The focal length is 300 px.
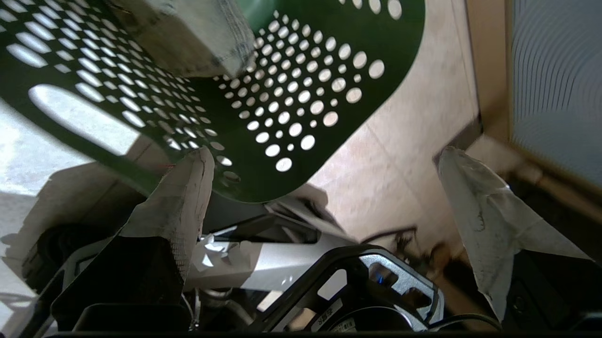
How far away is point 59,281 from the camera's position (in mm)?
454

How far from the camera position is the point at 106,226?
603 millimetres

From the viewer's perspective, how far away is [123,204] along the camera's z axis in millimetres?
598
